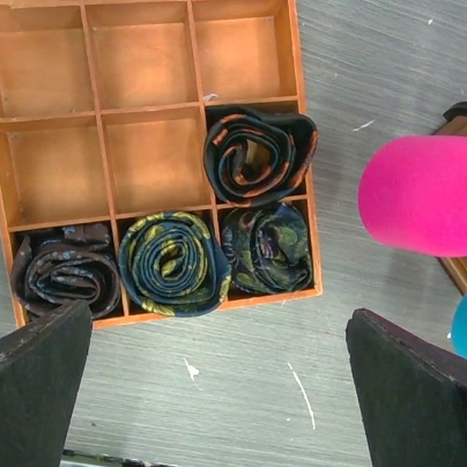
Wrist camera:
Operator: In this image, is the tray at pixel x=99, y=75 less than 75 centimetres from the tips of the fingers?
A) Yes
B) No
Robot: A
